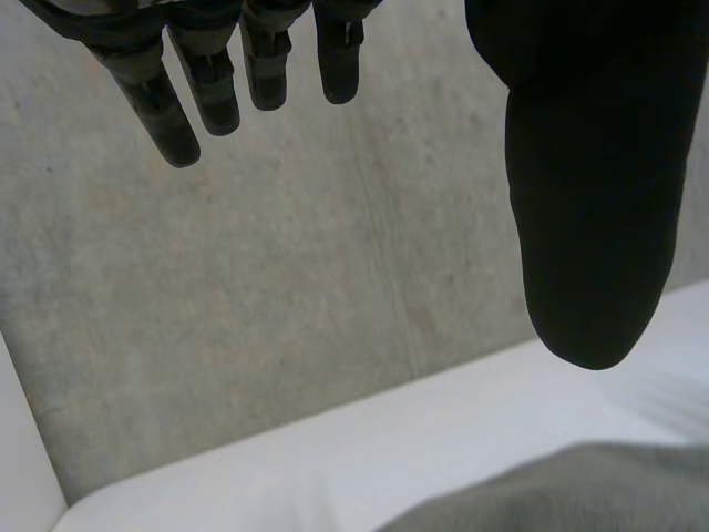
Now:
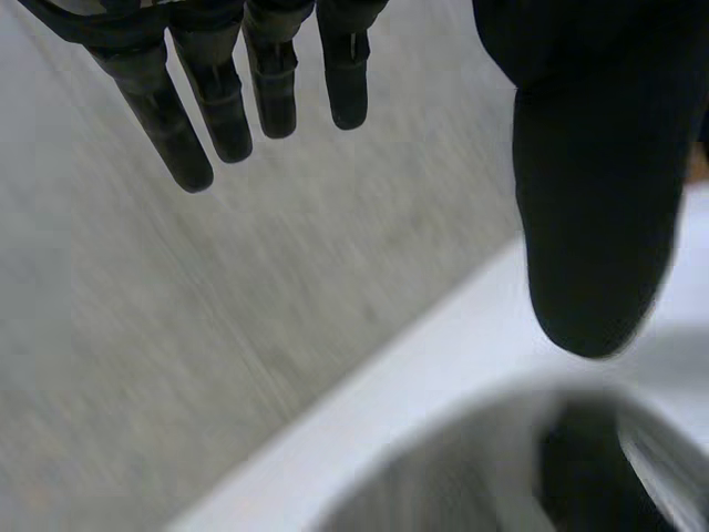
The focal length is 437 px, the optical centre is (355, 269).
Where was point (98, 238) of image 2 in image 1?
[309, 159]
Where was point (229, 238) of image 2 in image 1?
[416, 193]
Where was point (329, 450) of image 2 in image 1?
[453, 415]
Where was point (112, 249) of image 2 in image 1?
[317, 173]
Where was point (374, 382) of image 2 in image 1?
[507, 371]
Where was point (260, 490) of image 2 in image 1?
[380, 424]
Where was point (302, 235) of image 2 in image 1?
[482, 210]
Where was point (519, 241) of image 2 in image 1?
[701, 284]
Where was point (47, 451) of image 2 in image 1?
[223, 323]
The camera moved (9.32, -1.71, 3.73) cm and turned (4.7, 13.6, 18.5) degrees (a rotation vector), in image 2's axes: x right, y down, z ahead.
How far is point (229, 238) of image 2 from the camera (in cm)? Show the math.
In image 1: (416, 193)
Lens distortion: small
With the camera's turn undone = (416, 193) rotated by (-4.7, -13.6, -18.5) degrees = (292, 230)
Shift in x = 292 - 229 = 63 px
Pixels from centre = 292 - 355 = -63 px
Depth = (focal length × move right - pixels from centre × move ahead) / shift = (437 × 9.32 - (-63) × 3.73) / 63 = (4072.84 - (-234.99)) / 63 = 4307.83 / 63 = 68.4 cm
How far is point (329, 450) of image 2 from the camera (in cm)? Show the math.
In image 1: (453, 415)
Lens distortion: small
With the camera's turn undone = (453, 415) rotated by (-4.7, -13.6, -18.5) degrees = (397, 427)
Shift in x = 397 - 329 = 68 px
Pixels from centre = 397 - 355 = 42 px
Depth = (focal length × move right - pixels from centre × move ahead) / shift = (437 × 9.32 - 42 × 3.73) / 68 = (4072.84 - 156.66) / 68 = 3916.18 / 68 = 57.6 cm
